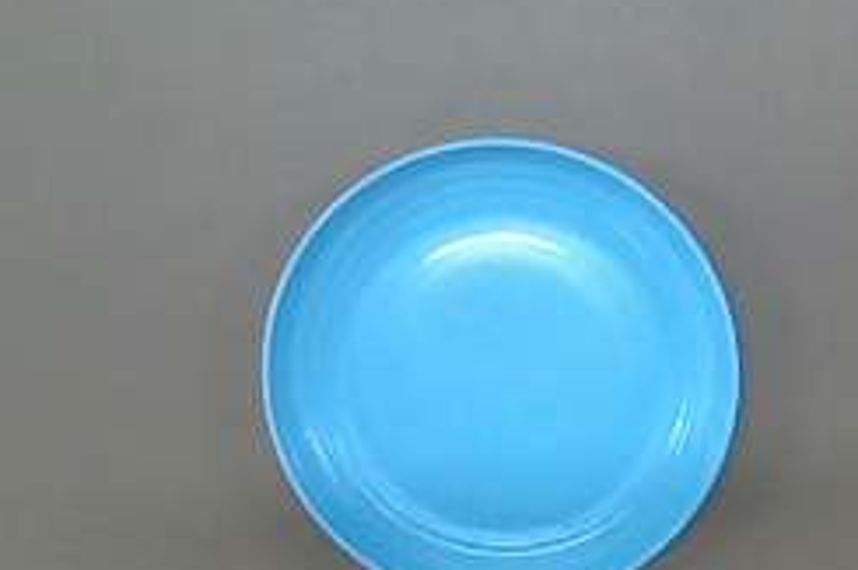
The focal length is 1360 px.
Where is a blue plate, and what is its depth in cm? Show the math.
Position in the image: (499, 340)
Edge pixels: (264, 374), (737, 374)
Apparent span = 737 - 264 = 473 px
Real span ≈ 19.7 cm
Distance = focal length * real span / apparent span = 1360 * 19.7 / 473 = 56.6 cm
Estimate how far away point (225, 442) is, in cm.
59.1
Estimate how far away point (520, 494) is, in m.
0.590
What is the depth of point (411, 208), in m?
0.564
